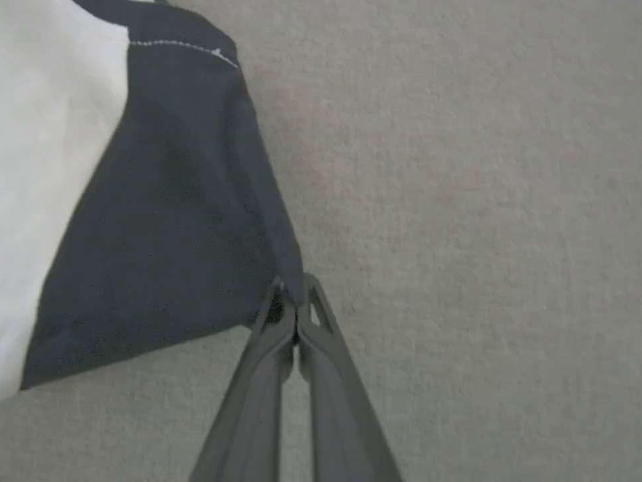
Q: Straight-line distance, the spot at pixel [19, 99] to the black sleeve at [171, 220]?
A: about 3.6 inches
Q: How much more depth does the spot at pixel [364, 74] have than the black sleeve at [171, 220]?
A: about 2.1 inches
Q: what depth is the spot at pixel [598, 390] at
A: about 6.7 inches
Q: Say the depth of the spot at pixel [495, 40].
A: about 9.1 inches
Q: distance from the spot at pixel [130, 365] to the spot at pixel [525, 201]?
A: about 8.7 inches
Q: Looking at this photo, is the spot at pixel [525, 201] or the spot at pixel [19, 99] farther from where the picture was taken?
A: the spot at pixel [525, 201]
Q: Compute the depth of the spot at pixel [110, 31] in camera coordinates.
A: about 6.0 inches
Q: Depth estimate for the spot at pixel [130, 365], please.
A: about 5.4 inches
